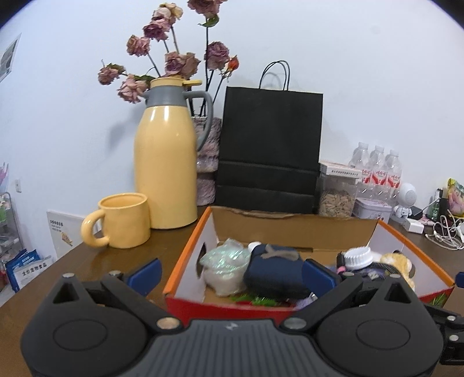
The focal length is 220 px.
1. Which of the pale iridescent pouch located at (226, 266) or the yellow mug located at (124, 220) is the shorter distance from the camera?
The pale iridescent pouch is in front.
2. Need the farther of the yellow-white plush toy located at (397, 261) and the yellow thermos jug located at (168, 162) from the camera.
The yellow thermos jug is further.
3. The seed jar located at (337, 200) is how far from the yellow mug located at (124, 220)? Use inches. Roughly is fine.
About 19 in.
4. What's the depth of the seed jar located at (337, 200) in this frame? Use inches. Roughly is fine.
It's roughly 20 in from the lens.
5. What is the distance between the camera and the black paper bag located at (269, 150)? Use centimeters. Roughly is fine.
51 cm.
